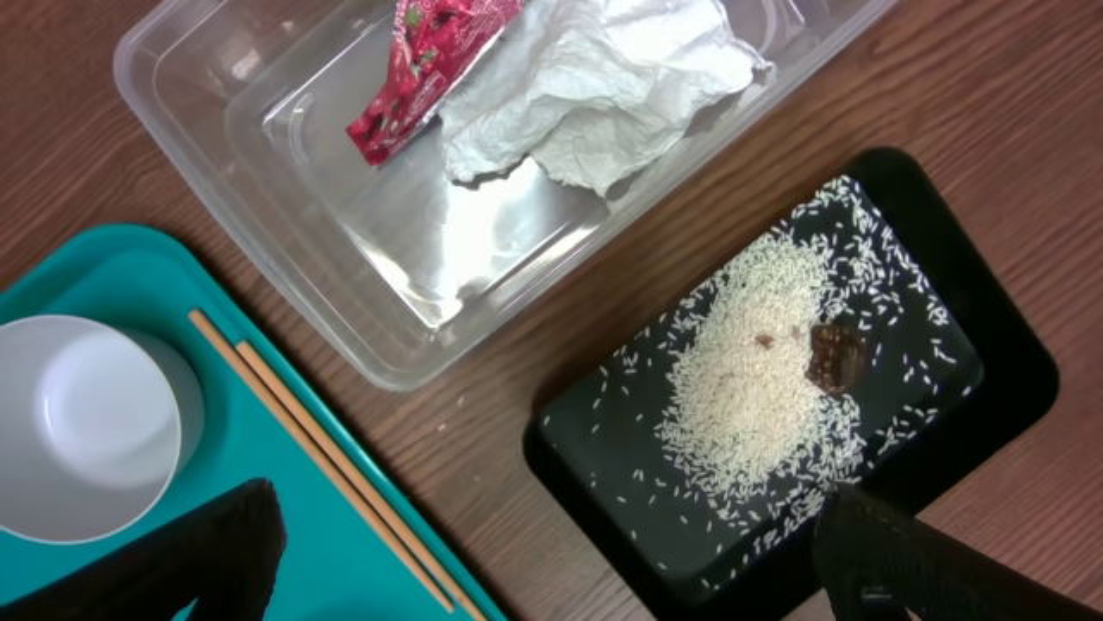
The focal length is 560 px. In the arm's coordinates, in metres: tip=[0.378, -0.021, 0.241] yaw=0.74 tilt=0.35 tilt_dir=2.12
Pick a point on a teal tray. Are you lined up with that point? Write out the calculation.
Teal tray: at (124, 278)
Going straight down, the gripper lands at: (520, 330)
Error right in the picture: about -0.232 m
Error up in the picture: about 0.031 m
Picture right, in the arm's axes = (cos(yaw), sin(yaw)) = (cos(0.74), sin(0.74)) = (0.738, 0.674)
Picture up, in the arm's axes = (-sin(yaw), cos(yaw)) = (-0.674, 0.738)
Move = error right * picture right + error up * picture up = -0.232 * (0.738, 0.674) + 0.031 * (-0.674, 0.738) = (-0.192, -0.133) m
Goal = tip + move = (0.378, -0.021) + (-0.192, -0.133) = (0.186, -0.154) m
Length of the move = sqrt((-0.192)^2 + (-0.133)^2) = 0.234 m
Lined up (within 0.02 m)? 0.234 >= 0.02, so no
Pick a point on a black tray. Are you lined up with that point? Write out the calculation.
Black tray: at (1002, 354)
Going straight down, the gripper lands at: (520, 330)
Error right in the picture: about 0.298 m
Error up in the picture: about -0.013 m
Picture right, in the arm's axes = (cos(yaw), sin(yaw)) = (cos(0.74), sin(0.74)) = (0.738, 0.674)
Picture up, in the arm's axes = (-sin(yaw), cos(yaw)) = (-0.674, 0.738)
Move = error right * picture right + error up * picture up = 0.298 * (0.738, 0.674) + (-0.013) * (-0.674, 0.738) = (0.229, 0.191) m
Goal = tip + move = (0.378, -0.021) + (0.229, 0.191) = (0.607, 0.170) m
Length of the move = sqrt(0.229^2 + 0.191^2) = 0.298 m
Lined up (within 0.02 m)? 0.298 >= 0.02, so no
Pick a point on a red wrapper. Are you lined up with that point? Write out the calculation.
Red wrapper: at (445, 28)
Going straight down, the gripper lands at: (520, 330)
Error right in the picture: about -0.039 m
Error up in the picture: about 0.162 m
Picture right, in the arm's axes = (cos(yaw), sin(yaw)) = (cos(0.74), sin(0.74)) = (0.738, 0.674)
Picture up, in the arm's axes = (-sin(yaw), cos(yaw)) = (-0.674, 0.738)
Move = error right * picture right + error up * picture up = -0.039 * (0.738, 0.674) + 0.162 * (-0.674, 0.738) = (-0.138, 0.093) m
Goal = tip + move = (0.378, -0.021) + (-0.138, 0.093) = (0.240, 0.072) m
Length of the move = sqrt((-0.138)^2 + 0.093^2) = 0.166 m
Lined up (within 0.02 m)? 0.166 >= 0.02, so no
